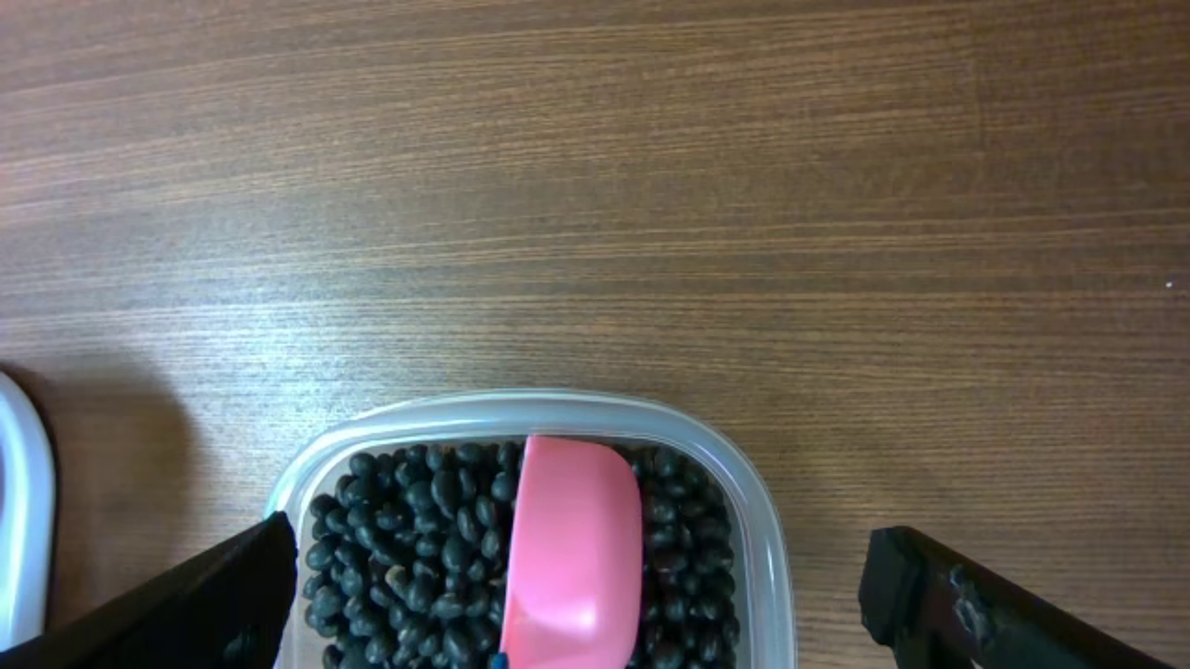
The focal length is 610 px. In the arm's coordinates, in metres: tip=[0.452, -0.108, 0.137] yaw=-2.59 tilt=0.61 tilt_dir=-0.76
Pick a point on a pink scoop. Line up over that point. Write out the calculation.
Pink scoop: at (571, 606)
Where the gripper would land: (635, 500)
Gap right in the image ~ -0.014 m
Gap up in the image ~ -0.025 m
Image right, in the arm's axes = (cos(yaw), sin(yaw)) = (cos(-2.59), sin(-2.59)) = (-0.852, -0.524)
Image up, in the arm's axes = (-sin(yaw), cos(yaw)) = (0.524, -0.852)
Move = gap right * image right + gap up * image up = -0.014 * (-0.852, -0.524) + (-0.025) * (0.524, -0.852) = (-0.001, 0.029) m
Goal = tip + move = (0.452, -0.108) + (-0.001, 0.029) = (0.451, -0.079) m
Length of the move = sqrt((-0.001)**2 + 0.029**2) = 0.029 m
Lined up before the move (within 0.02 m)? 0.029 >= 0.02, so no
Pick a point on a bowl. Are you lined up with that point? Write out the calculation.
Bowl: at (497, 415)
Where the gripper would land: (635, 500)
Gap right in the image ~ -0.041 m
Gap up in the image ~ 0.023 m
Image right, in the arm's axes = (cos(yaw), sin(yaw)) = (cos(-2.59), sin(-2.59)) = (-0.852, -0.524)
Image up, in the arm's axes = (-sin(yaw), cos(yaw)) = (0.524, -0.852)
Move = gap right * image right + gap up * image up = -0.041 * (-0.852, -0.524) + 0.023 * (0.524, -0.852) = (0.047, 0.002) m
Goal = tip + move = (0.452, -0.108) + (0.047, 0.002) = (0.499, -0.106) m
Length of the move = sqrt(0.047**2 + 0.002**2) = 0.047 m
Lined up (within 0.02 m)? 0.047 >= 0.02, so no
